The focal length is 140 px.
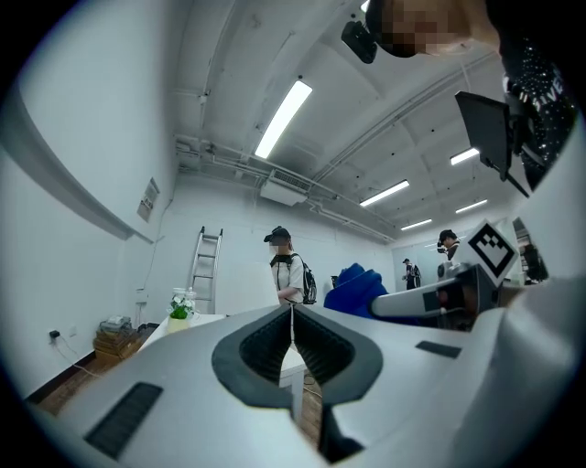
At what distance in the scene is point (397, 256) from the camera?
5.470 m

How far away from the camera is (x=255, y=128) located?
1.775 m

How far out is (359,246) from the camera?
4804 millimetres

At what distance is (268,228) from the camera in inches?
123.99

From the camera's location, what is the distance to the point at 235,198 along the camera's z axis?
2.914 metres

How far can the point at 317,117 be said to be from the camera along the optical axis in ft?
6.236

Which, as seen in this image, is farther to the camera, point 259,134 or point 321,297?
point 321,297

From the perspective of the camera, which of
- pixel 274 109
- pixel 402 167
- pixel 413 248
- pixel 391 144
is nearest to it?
pixel 274 109

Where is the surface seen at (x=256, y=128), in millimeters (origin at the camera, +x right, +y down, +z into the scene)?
(-551, -1647, 1775)

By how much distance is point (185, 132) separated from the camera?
1.627m

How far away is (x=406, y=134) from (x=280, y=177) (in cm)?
284.5

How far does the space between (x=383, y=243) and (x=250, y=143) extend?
6.672 metres

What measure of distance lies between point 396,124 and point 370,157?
3.146 feet

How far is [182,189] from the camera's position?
233.6 cm

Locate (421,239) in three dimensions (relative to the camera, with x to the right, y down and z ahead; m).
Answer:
(5.592, 0.196, 4.725)

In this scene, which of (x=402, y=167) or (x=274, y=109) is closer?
(x=274, y=109)

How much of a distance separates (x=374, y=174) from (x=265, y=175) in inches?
110.89

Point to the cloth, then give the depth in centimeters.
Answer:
[357, 286], 16.0 centimeters
